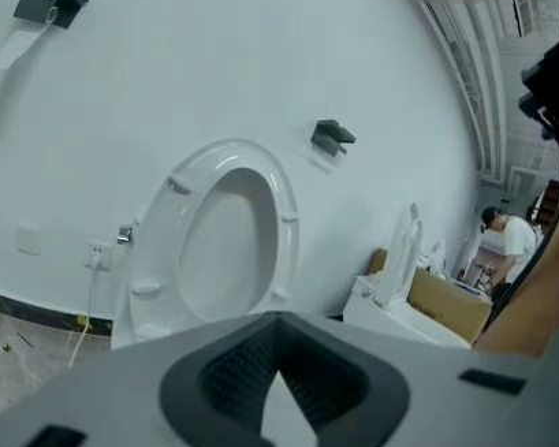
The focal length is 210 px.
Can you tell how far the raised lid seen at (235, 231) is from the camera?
456 millimeters.

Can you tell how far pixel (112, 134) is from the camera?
485 millimeters.

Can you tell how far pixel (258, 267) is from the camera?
471 millimeters.

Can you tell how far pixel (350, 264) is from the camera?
1312 millimeters.

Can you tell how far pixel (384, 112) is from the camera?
1056 millimeters.

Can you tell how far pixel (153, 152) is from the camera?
566 millimeters.

